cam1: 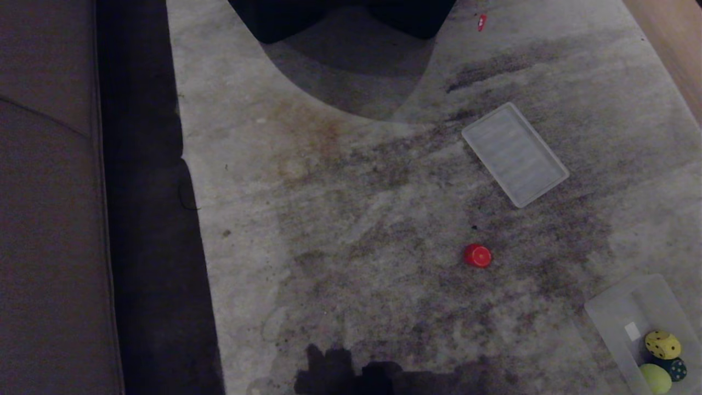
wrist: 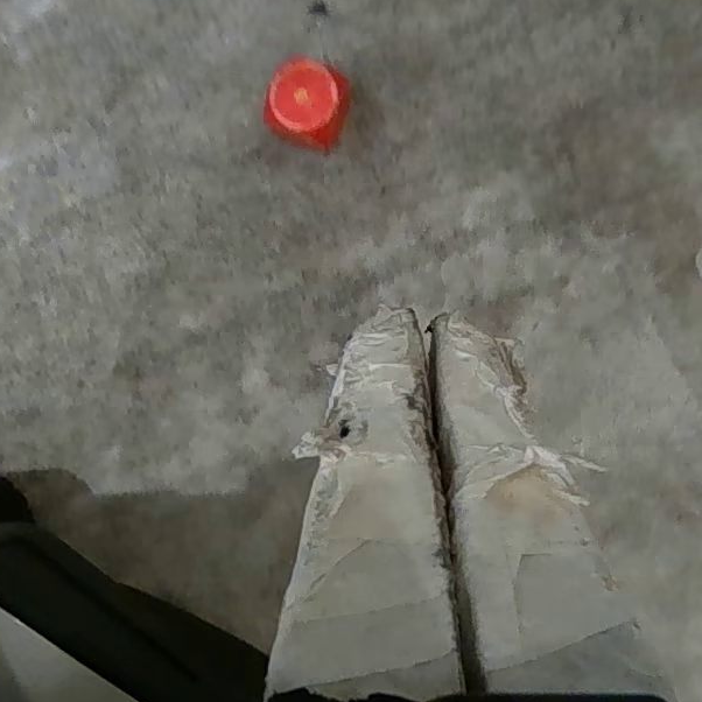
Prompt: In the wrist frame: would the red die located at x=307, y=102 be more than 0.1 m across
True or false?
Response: False.

